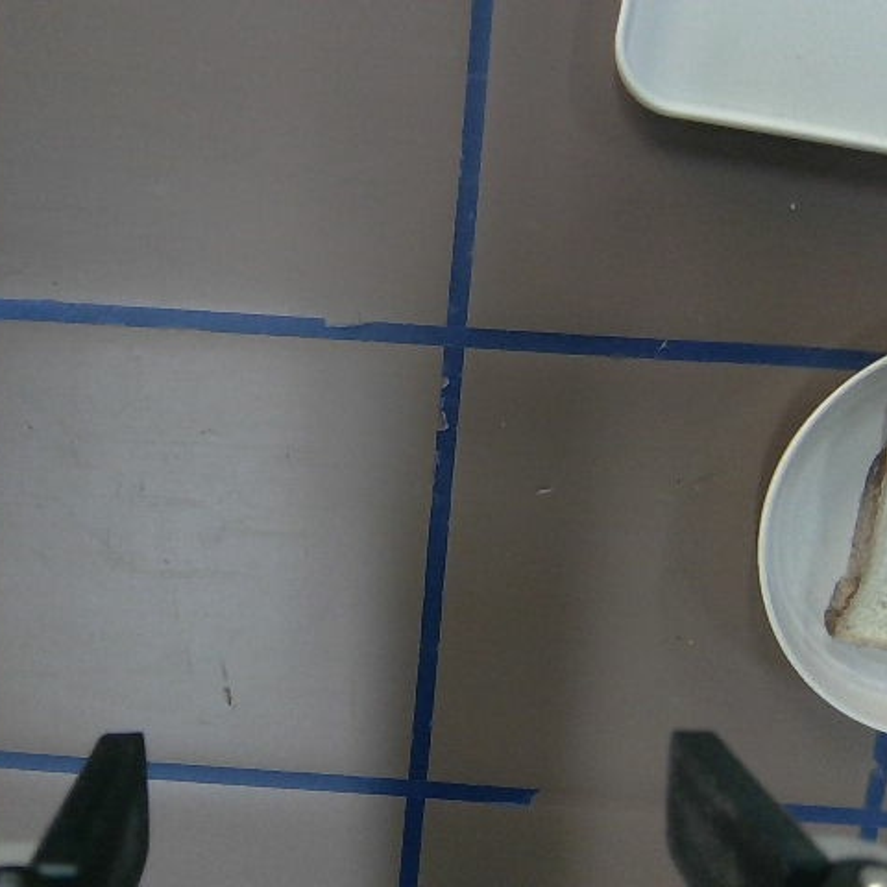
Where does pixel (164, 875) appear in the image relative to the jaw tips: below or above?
below

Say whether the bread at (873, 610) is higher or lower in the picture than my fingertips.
higher

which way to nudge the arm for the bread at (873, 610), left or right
right

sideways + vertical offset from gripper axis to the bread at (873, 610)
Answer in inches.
right: 9.7 inches / down: 2.0 inches

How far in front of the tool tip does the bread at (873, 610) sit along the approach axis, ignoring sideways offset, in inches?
9.9 inches

